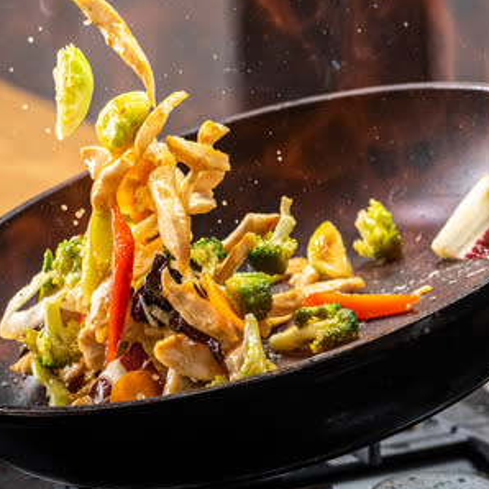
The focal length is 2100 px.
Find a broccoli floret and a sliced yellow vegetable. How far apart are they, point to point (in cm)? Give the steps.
Broccoli floret: pixel (317, 329), depth ≈ 81.2 cm
Sliced yellow vegetable: pixel (117, 36), depth ≈ 85.6 cm
Offset across the image ≈ 14.3 cm
Depth offset = 85.6 − 81.2 = 4.4 cm
Distance = √(offset across the image² + depth offset²) = √(14.3² + 4.4²) = 15.0 cm
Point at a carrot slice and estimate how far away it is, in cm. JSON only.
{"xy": [366, 302], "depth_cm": 83.7}
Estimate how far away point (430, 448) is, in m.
0.956
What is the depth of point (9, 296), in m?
0.886
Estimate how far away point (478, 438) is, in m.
0.957
